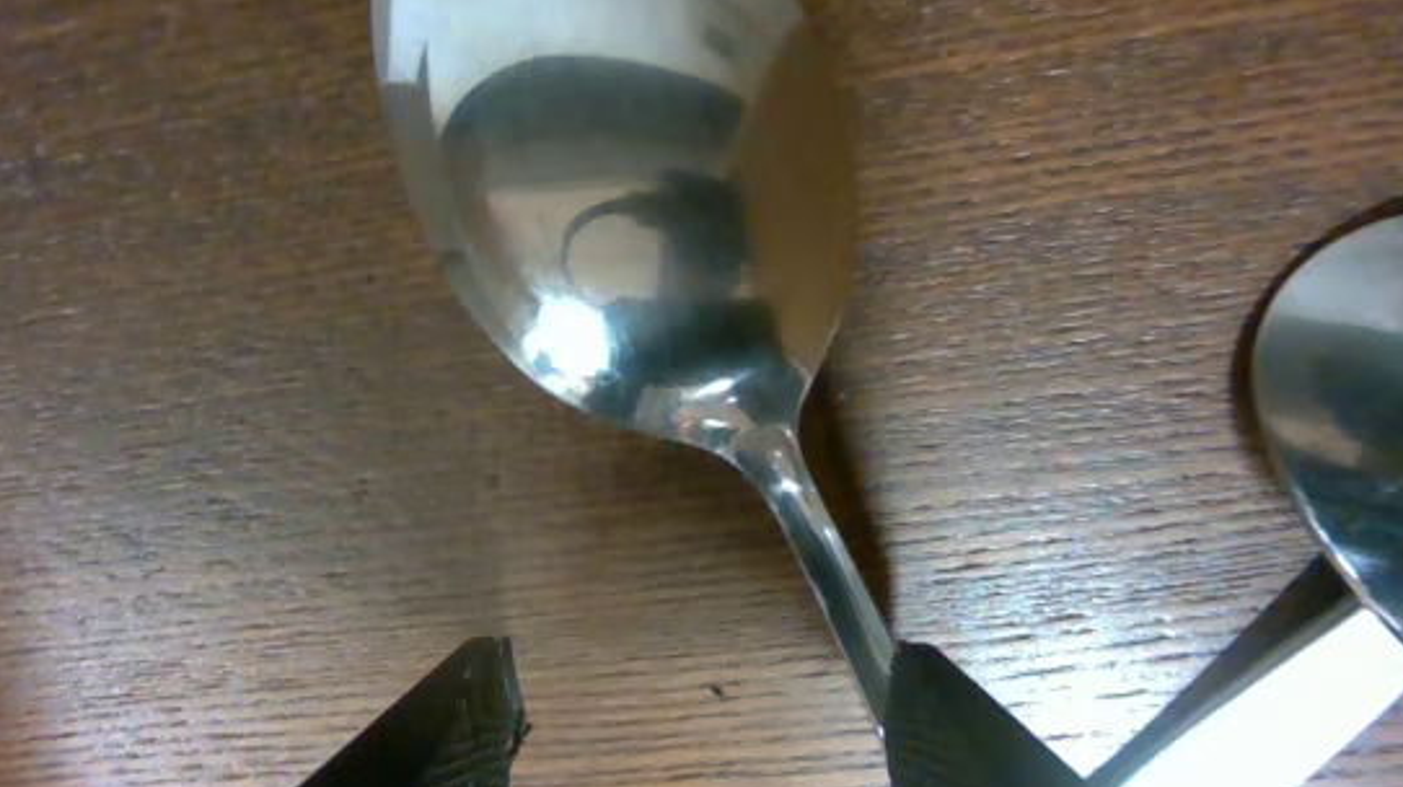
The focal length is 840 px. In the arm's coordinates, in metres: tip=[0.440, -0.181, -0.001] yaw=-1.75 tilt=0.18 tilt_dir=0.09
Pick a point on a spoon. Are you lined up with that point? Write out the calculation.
Spoon: pixel (1391, 335)
Where the gripper would land: (693, 641)
Error right in the image ≈ 0.072 m
Error up in the image ≈ 0.039 m
Image right, in the arm's axes = (cos(yaw), sin(yaw)) = (cos(-1.75), sin(-1.75)) = (-0.178, -0.984)
Image up, in the arm's axes = (-sin(yaw), cos(yaw)) = (0.984, -0.178)
Move = error right × image right + error up × image up = 0.072 × (-0.178, -0.984) + 0.039 × (0.984, -0.178) = (0.026, -0.078) m
Target = tip + move = (0.440, -0.181) + (0.026, -0.078) = (0.466, -0.259) m
Distance to move = √(0.026² + (-0.078)²) = 0.082 m
Lined up (within 0.02 m)? 0.082 ≥ 0.02, so no
